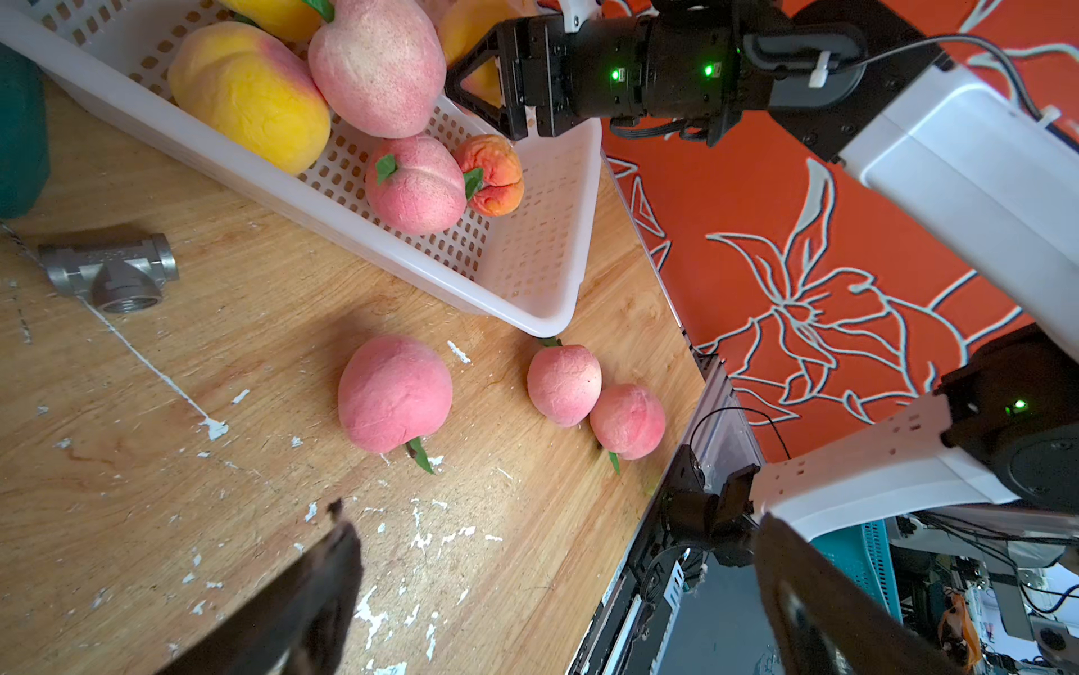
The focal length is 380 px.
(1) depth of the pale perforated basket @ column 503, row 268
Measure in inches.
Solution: 14.5 inches
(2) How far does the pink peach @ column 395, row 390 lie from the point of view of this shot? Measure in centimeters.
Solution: 23.8 centimeters
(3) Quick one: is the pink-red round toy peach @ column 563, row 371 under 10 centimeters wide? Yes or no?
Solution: Yes
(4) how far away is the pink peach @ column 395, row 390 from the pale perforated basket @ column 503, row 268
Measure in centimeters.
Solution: 16.9 centimeters
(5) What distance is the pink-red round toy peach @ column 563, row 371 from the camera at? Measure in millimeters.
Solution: 352 millimeters
